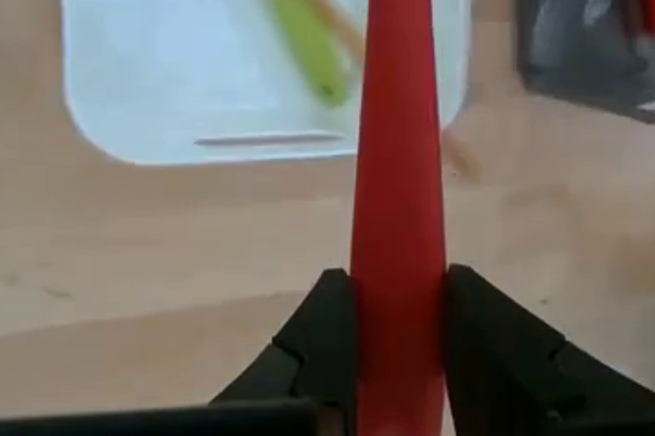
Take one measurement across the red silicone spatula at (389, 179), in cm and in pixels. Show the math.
True size ~ 1.4 cm
Edge pixels: (356, 179), (440, 179)
Apparent size = 440 - 356 = 84 px
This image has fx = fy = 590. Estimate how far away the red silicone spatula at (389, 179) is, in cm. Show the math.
Distance = focal length * true size / apparent size = 590 * 1.4 / 84 = 9.8 cm
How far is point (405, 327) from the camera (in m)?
0.095
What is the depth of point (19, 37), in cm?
22.7
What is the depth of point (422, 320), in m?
0.096
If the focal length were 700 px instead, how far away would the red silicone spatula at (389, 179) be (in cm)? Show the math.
Distance = focal length * true size / apparent size = 700 * 1.4 / 84 = 11.7 cm
